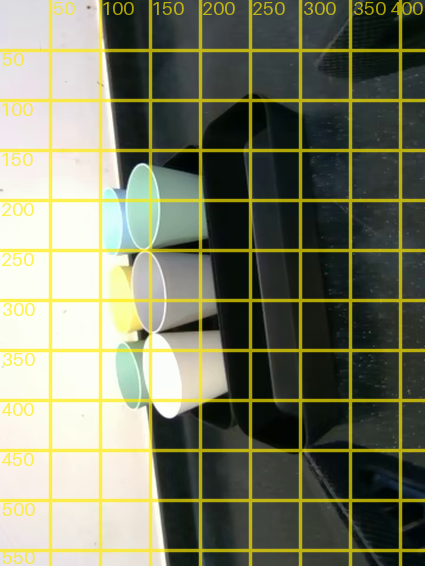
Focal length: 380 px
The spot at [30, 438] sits 419 mm from the camera.
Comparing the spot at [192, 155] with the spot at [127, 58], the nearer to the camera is the spot at [192, 155].
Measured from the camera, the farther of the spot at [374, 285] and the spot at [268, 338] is the spot at [268, 338].
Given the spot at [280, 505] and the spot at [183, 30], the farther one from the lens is the spot at [183, 30].
